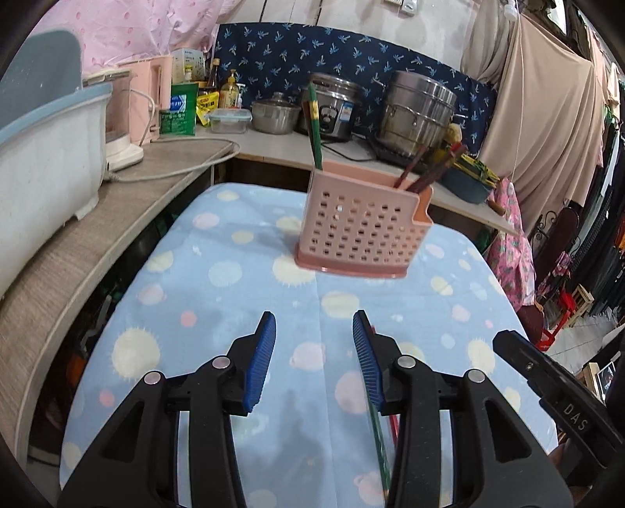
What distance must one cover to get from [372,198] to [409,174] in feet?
2.083

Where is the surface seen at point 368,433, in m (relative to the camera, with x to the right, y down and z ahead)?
(0.055, 0.180, 0.186)

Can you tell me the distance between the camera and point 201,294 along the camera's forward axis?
0.277 metres

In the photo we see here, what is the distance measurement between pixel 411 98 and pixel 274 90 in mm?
685

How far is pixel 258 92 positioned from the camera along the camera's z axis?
3.263 feet

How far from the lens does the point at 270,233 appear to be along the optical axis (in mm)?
400

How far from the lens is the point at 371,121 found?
3.457 ft

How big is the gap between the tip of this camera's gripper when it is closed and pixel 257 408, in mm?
139

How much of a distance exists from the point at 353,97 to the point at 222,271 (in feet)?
2.728

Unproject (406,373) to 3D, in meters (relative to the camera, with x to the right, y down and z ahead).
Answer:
(0.032, 0.041, 0.071)

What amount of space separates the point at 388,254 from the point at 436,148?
70.9cm

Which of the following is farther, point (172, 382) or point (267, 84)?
point (267, 84)

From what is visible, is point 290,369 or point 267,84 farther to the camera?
point 267,84

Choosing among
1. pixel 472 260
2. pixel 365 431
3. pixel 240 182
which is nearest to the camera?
pixel 365 431

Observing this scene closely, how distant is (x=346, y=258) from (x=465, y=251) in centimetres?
36.4

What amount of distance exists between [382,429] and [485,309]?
1.018ft

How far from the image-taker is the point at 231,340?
0.792 ft

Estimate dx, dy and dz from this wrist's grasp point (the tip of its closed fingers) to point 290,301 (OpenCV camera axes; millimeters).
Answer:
(-29, 27, 171)

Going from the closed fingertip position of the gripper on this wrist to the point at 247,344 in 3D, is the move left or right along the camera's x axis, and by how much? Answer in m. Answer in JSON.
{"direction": "left", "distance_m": 0.027}

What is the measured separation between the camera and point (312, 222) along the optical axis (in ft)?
1.023

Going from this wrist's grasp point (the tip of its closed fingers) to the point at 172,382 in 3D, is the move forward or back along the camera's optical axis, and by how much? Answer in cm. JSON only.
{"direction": "back", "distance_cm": 6.2}

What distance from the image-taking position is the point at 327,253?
0.343 metres

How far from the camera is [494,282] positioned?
43.3cm

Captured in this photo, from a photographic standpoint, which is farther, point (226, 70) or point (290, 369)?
point (226, 70)

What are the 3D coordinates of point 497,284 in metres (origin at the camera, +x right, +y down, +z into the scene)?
(0.423, 0.072, 0.430)

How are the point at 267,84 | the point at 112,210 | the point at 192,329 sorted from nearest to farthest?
the point at 192,329 → the point at 112,210 → the point at 267,84

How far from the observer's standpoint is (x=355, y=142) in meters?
0.982
